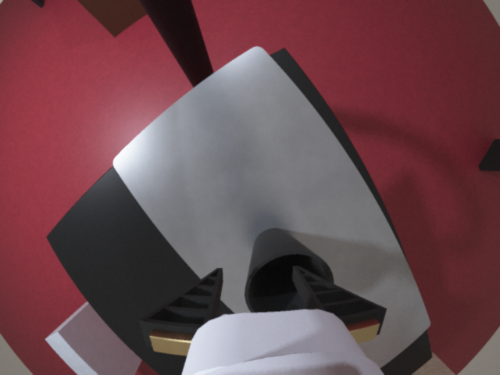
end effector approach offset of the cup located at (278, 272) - 11.1 cm
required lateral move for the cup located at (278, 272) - Right
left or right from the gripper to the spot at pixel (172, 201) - Left
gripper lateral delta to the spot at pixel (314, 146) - 8.1 cm to the right
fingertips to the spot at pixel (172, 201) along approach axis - 13.1 cm
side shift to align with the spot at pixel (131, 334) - 21.1 cm to the left
